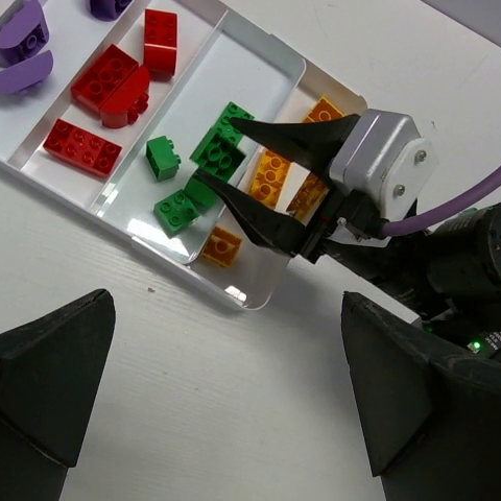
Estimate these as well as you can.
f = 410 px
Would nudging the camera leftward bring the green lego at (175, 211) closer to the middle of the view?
Yes
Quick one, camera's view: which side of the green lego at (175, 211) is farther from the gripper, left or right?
Left
